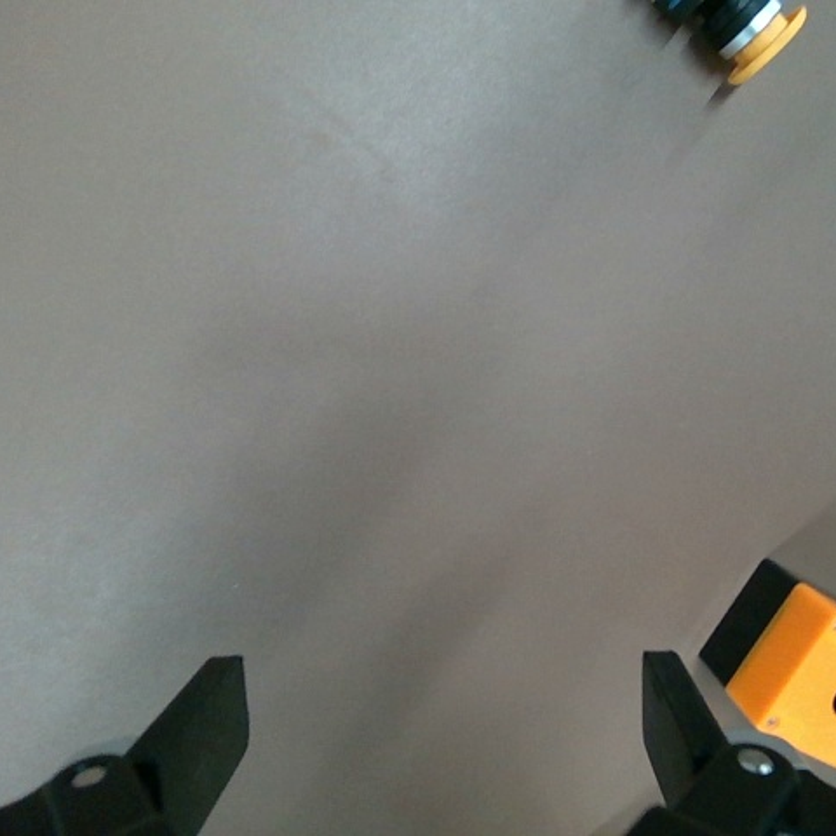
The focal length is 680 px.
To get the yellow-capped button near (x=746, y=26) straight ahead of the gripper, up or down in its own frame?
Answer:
up
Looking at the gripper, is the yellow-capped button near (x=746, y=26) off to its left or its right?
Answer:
right
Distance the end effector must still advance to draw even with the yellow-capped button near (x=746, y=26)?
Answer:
approximately 13.9 cm
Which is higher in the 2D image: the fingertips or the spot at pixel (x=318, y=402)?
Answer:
the spot at pixel (x=318, y=402)
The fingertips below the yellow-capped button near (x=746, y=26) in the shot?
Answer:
yes
